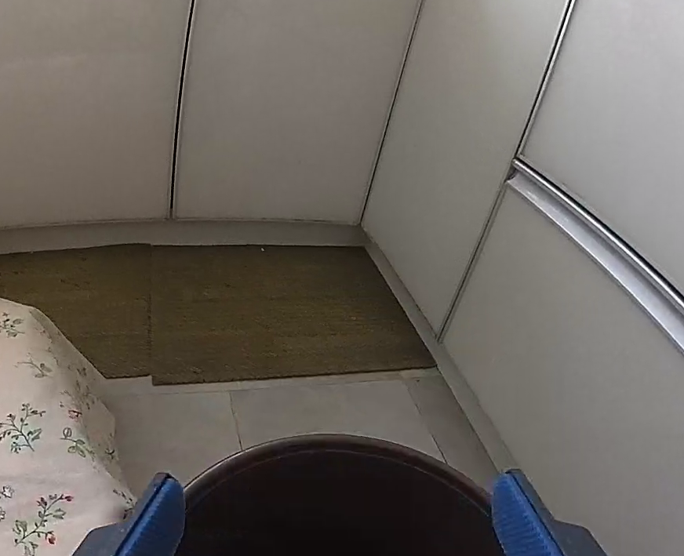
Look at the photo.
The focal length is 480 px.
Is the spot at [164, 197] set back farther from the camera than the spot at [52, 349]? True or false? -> True.
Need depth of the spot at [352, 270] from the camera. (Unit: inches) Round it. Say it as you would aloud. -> Forty-one inches.
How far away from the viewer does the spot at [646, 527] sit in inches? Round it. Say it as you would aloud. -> Fourteen inches.
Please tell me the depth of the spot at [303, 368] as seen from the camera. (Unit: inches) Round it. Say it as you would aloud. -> Thirty inches.
